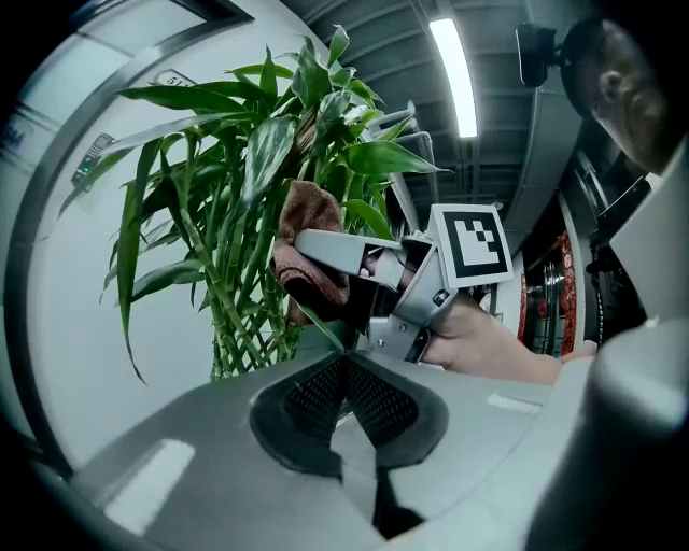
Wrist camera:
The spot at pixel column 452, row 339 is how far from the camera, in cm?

Estimated at 11.4cm.

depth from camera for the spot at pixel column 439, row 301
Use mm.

99mm from the camera.

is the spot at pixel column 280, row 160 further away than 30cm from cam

no

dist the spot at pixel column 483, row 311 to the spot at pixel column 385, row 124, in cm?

approx 223.8cm

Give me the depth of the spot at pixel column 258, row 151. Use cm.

The depth is 13.0cm.

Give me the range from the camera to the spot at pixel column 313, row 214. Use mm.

Estimated at 154mm.

